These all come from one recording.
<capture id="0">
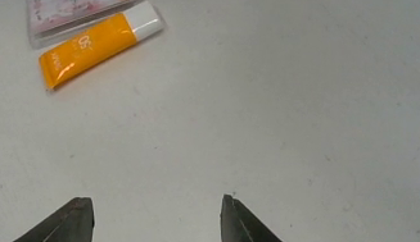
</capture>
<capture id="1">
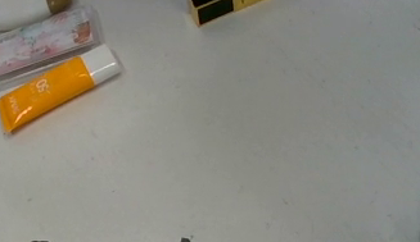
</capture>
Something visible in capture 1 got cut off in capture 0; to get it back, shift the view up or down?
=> up
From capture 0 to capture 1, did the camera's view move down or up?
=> up
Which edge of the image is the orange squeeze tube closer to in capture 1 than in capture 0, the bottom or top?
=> bottom
